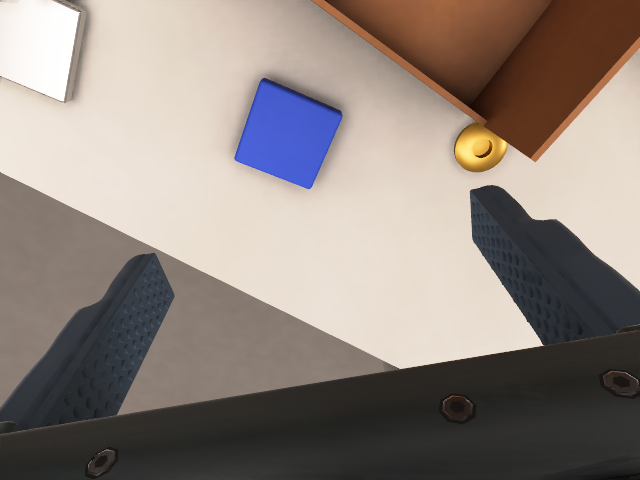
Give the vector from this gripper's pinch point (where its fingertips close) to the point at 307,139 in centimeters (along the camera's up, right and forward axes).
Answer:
(6.1, -0.5, 9.6)

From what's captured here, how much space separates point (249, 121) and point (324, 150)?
0.046 meters

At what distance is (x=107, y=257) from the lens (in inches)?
47.21

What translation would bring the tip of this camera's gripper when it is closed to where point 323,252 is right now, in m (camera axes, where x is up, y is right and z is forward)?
(-0.007, 0.005, 0.147)

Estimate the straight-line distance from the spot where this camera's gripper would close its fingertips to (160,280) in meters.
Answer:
0.056

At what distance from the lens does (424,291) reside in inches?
12.46

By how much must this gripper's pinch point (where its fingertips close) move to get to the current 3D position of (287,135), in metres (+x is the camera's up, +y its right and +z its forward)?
(0.063, -0.016, 0.095)

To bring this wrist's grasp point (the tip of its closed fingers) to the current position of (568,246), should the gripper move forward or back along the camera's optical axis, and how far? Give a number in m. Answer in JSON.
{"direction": "back", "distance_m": 0.050}

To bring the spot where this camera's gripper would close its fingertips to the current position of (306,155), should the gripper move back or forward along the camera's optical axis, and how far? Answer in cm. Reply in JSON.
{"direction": "forward", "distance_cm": 10.1}

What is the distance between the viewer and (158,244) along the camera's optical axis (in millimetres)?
294

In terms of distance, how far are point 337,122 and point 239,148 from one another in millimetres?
59

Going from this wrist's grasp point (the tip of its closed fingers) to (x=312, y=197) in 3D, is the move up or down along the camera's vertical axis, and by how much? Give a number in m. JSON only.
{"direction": "up", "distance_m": 0.030}

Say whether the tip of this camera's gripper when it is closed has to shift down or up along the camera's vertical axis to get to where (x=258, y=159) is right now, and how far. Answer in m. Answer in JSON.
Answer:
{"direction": "up", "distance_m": 0.050}

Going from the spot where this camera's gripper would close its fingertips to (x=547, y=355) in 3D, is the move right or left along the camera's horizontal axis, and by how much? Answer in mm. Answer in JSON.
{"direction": "right", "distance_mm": 35}

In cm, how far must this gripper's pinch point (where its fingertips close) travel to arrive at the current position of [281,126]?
11.6

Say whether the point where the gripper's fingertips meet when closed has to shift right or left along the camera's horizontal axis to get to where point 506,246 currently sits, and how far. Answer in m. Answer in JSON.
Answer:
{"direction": "right", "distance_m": 0.053}

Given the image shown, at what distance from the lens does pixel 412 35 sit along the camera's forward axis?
0.232m

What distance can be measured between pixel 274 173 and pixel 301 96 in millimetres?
48

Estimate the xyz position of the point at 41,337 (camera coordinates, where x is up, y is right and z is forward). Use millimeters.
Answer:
(-304, -869, 1333)

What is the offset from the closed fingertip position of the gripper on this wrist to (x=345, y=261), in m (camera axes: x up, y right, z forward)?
(-0.013, 0.021, 0.150)
